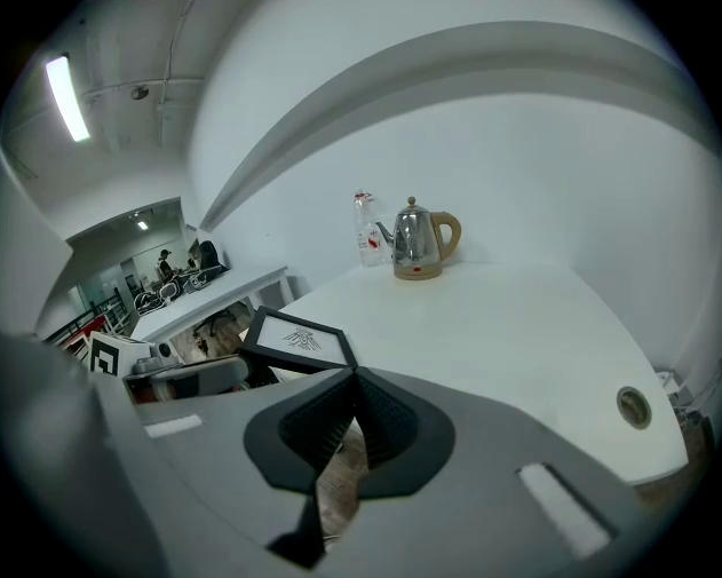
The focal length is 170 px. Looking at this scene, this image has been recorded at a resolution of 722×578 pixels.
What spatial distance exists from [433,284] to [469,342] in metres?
0.235

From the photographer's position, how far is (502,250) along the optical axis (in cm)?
46.8

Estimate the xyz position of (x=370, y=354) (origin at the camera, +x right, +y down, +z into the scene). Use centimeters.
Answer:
(1.5, 10.7, 27.5)

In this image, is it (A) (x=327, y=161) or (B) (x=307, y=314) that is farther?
(A) (x=327, y=161)

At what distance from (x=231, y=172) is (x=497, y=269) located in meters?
1.590

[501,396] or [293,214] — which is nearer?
[501,396]

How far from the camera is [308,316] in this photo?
41.8 cm

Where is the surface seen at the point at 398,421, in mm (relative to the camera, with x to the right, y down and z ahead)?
(16, 57, 63)

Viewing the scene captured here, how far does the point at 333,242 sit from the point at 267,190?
67.6cm

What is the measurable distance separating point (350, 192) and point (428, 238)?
0.424 meters

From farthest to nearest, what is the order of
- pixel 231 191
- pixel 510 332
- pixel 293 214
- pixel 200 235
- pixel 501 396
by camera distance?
1. pixel 200 235
2. pixel 231 191
3. pixel 293 214
4. pixel 510 332
5. pixel 501 396

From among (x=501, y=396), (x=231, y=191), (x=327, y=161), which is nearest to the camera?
(x=501, y=396)

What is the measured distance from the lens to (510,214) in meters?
0.410

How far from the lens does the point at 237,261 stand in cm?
189.8

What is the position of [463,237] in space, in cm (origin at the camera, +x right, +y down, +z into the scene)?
(35.1, -17.4, 52.6)

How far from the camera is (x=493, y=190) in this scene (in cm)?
41.0

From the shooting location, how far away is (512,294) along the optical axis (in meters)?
0.325

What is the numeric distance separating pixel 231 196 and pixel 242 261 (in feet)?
2.447

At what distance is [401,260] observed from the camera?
20.41 inches

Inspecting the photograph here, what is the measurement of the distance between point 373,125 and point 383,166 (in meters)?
0.174

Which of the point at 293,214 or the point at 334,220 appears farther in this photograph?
the point at 293,214

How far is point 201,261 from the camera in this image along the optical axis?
176.5cm

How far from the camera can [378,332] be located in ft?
1.057
